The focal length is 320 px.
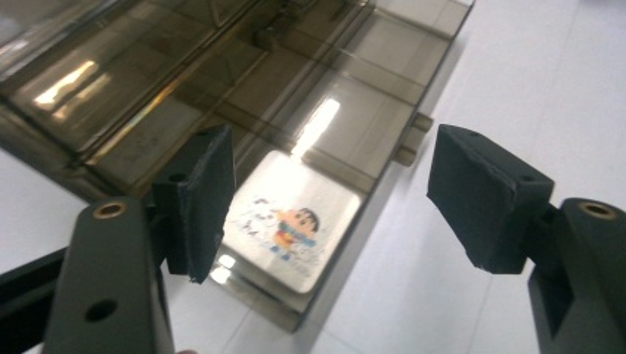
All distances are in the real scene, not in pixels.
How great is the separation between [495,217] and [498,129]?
15.2 centimetres

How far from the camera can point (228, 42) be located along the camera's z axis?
14.0 cm

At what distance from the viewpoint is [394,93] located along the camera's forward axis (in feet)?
0.691

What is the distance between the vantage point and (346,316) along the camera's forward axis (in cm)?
14.6

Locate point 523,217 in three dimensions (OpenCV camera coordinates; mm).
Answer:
(46, 9, 70)

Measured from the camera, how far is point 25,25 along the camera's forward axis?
3.24 inches

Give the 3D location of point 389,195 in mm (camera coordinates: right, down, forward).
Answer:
(42, 10, 176)

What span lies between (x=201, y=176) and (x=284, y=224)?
3.83 inches

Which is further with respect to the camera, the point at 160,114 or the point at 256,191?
the point at 256,191

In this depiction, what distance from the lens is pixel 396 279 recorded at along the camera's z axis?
0.155 m

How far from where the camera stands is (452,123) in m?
0.200

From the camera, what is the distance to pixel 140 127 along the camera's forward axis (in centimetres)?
11.9

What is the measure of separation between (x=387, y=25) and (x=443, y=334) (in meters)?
0.210

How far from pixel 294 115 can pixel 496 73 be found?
0.478 ft

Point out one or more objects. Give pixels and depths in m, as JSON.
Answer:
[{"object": "cartoon card", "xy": [290, 223], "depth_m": 0.167}]

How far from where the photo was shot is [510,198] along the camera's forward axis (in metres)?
0.068

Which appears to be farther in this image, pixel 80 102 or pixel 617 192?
pixel 617 192

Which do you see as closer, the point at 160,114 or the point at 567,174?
the point at 160,114
